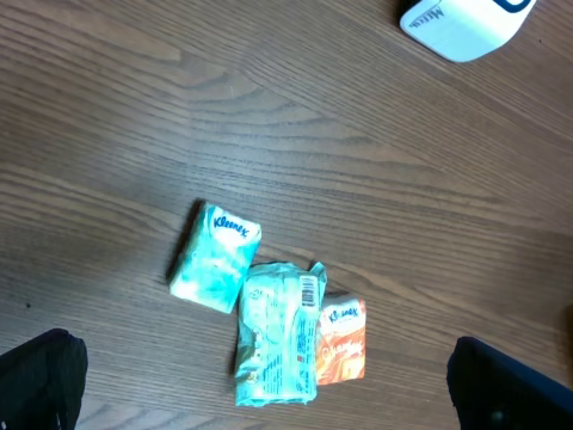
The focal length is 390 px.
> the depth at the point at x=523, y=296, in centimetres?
47.5 centimetres
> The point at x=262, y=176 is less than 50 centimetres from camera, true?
yes
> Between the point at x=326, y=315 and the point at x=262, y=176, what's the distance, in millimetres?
132 millimetres
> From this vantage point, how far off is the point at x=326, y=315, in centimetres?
33.7 centimetres
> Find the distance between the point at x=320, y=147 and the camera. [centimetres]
35.0 centimetres
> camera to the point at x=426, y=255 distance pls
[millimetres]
411 millimetres
